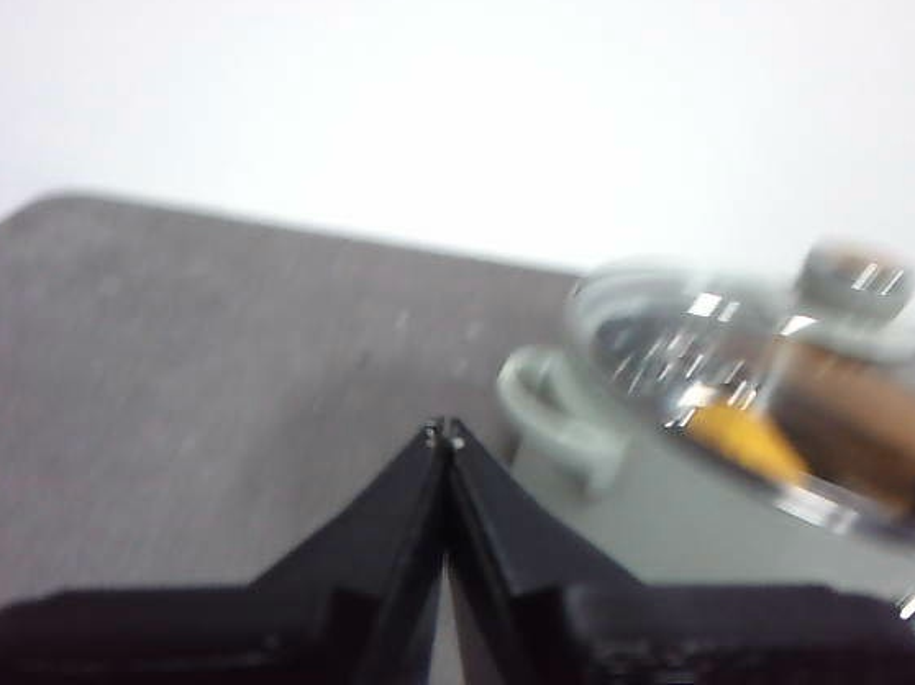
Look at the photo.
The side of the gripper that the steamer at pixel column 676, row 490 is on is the right.
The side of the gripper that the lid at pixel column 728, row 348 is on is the right.
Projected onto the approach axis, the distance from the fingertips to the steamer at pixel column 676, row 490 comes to 12.1 centimetres.
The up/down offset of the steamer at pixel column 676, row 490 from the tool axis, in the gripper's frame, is 9.6 centimetres down.
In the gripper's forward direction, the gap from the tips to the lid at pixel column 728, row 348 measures 29.1 centimetres.
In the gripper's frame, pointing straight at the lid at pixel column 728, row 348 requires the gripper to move down.
